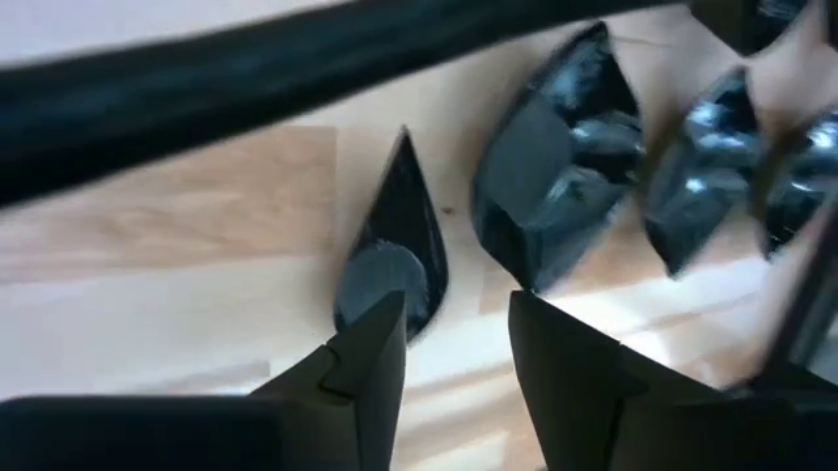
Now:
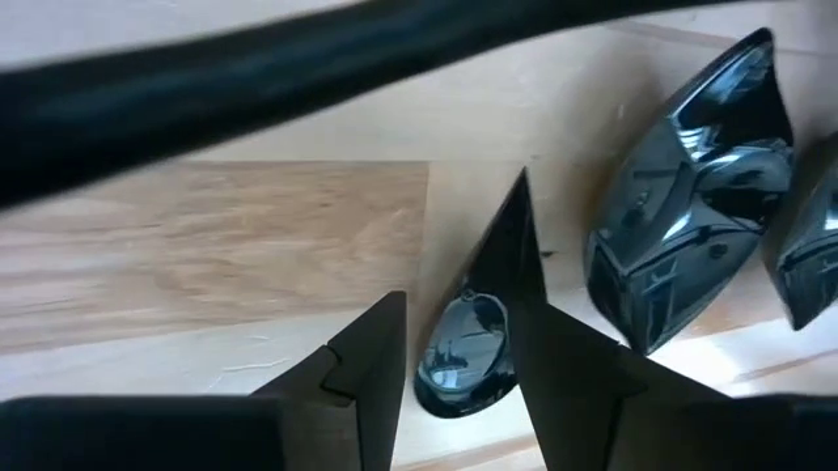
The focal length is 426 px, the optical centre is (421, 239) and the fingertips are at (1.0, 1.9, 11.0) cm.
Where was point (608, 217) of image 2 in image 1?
[494, 179]
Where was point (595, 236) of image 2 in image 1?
[484, 195]
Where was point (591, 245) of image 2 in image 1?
[481, 203]
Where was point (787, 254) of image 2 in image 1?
[655, 212]
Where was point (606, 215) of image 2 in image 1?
[493, 177]
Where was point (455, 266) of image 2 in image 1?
[360, 217]
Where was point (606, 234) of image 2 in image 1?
[496, 194]
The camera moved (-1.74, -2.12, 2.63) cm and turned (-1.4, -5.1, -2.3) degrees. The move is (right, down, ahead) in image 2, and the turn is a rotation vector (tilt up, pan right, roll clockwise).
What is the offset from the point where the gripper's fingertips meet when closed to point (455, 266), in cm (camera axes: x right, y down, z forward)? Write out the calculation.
In image 1: (360, 217)
Lens distortion: small
With the camera's turn undone = (360, 217) rotated by (1.4, 5.1, 2.3) degrees = (399, 205)
Disparity in y = 205 − 266 = -61 px
Pixels from centre = 205 − 239 = -34 px
Depth = (focal length × move down − pixels from centre × move ahead) ÷ disparity = (426 × (-2.12) − (-34) × 2.63) ÷ (-61) = (-903.12 − (-89.42)) ÷ (-61) = -813.7 ÷ (-61) = 13.3 cm
Right of the camera = (x − centre x) × depth ÷ focal length = (455 − 421) × 13.3 ÷ 426 = 1.1 cm
Down from the camera = (y − centre y) × depth ÷ focal length = (266 − 239) × 13.3 ÷ 426 = 0.8 cm
Offset = (right, down, depth) − fingertips = (1.1, 0.8, 13.3) − (1.0, 1.9, 11.0) = (0.1, -1.1, 2.3) cm
Is that point where the fingertips would close? no
